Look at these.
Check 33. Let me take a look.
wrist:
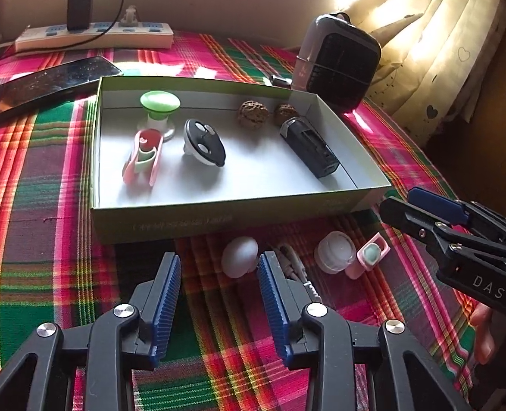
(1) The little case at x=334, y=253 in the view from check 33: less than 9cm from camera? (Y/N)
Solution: N.
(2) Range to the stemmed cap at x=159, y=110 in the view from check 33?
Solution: The distance between the lens and the stemmed cap at x=159, y=110 in the view from check 33 is 18.2cm.
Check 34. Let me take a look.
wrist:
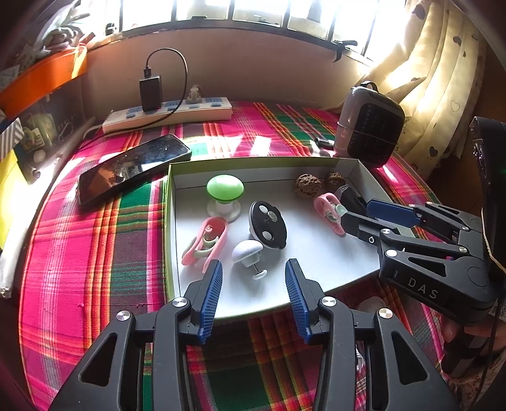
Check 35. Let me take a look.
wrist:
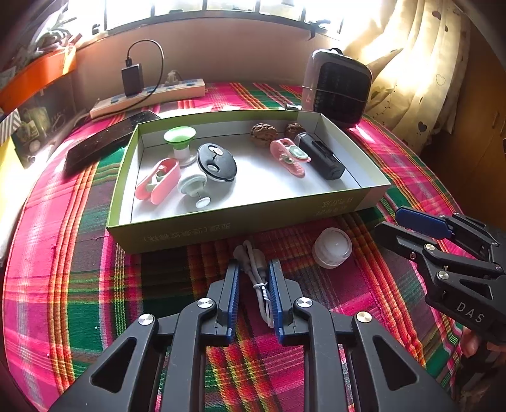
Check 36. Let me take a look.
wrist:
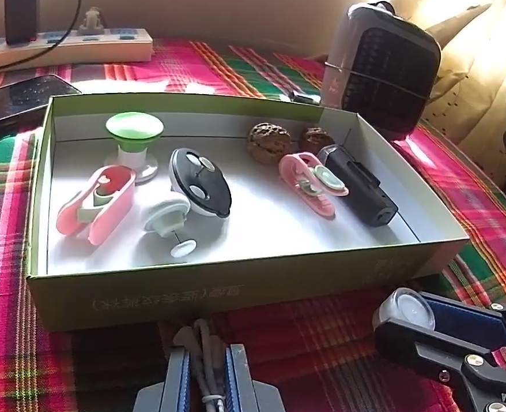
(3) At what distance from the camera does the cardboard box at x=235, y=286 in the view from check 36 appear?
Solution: Looking through the camera, the cardboard box at x=235, y=286 in the view from check 36 is about 13.8cm away.
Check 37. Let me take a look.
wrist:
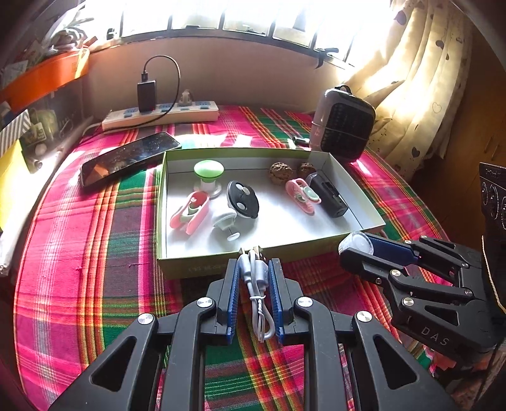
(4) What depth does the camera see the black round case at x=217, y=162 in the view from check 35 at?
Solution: The depth of the black round case at x=217, y=162 in the view from check 35 is 17.0cm.
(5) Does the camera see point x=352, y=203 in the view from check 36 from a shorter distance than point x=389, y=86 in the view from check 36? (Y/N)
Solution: Y.
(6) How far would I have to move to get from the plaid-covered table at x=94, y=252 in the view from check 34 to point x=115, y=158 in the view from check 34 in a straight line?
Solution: distance from the plaid-covered table at x=94, y=252 in the view from check 34 to point x=115, y=158 in the view from check 34 is roughly 14.0cm
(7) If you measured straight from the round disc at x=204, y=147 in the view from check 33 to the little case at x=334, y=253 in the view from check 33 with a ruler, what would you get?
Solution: Going straight from the round disc at x=204, y=147 in the view from check 33 to the little case at x=334, y=253 in the view from check 33 covers 12.0cm.
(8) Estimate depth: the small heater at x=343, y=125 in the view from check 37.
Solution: The small heater at x=343, y=125 in the view from check 37 sits 28.6cm from the camera.
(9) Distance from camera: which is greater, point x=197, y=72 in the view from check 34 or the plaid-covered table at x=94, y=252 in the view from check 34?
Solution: Checking point x=197, y=72 in the view from check 34 against the plaid-covered table at x=94, y=252 in the view from check 34, the farther from the camera turns out to be point x=197, y=72 in the view from check 34.
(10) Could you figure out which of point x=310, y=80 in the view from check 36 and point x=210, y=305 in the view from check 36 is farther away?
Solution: Of point x=310, y=80 in the view from check 36 and point x=210, y=305 in the view from check 36, the one with the larger depth is point x=310, y=80 in the view from check 36.
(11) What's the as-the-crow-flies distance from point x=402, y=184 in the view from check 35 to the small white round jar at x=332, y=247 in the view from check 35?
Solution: The distance of point x=402, y=184 in the view from check 35 from the small white round jar at x=332, y=247 in the view from check 35 is about 20.6cm.
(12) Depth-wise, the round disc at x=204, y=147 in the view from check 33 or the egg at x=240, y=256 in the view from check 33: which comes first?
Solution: Of the two, the round disc at x=204, y=147 in the view from check 33 and the egg at x=240, y=256 in the view from check 33, the one nearest the camera is the egg.
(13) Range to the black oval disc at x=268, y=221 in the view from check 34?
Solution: From the look of it, the black oval disc at x=268, y=221 in the view from check 34 is 16.7cm from the camera.
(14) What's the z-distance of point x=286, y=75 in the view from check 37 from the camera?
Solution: From the look of it, point x=286, y=75 in the view from check 37 is 46.3cm from the camera.
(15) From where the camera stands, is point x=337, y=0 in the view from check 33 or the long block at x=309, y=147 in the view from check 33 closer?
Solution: Comparing how far point x=337, y=0 in the view from check 33 and the long block at x=309, y=147 in the view from check 33 are from the camera, the nearer is the long block at x=309, y=147 in the view from check 33.
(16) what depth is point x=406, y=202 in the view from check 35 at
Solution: The z-distance from the camera to point x=406, y=202 in the view from check 35 is 20.2cm.
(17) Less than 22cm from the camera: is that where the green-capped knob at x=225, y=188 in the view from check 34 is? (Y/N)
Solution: Y.
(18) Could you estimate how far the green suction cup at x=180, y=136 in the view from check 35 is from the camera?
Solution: The distance between the lens and the green suction cup at x=180, y=136 in the view from check 35 is 16.9cm.
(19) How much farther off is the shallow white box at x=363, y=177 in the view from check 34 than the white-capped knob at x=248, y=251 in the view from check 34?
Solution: With the white-capped knob at x=248, y=251 in the view from check 34 set to zero depth, the shallow white box at x=363, y=177 in the view from check 34 sits at 9.1cm.
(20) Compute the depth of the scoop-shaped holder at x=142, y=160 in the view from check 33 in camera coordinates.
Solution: Seen from the camera, the scoop-shaped holder at x=142, y=160 in the view from check 33 lies at a depth of 17.3cm.
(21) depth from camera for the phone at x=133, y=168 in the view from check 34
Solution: The depth of the phone at x=133, y=168 in the view from check 34 is 20.4cm.
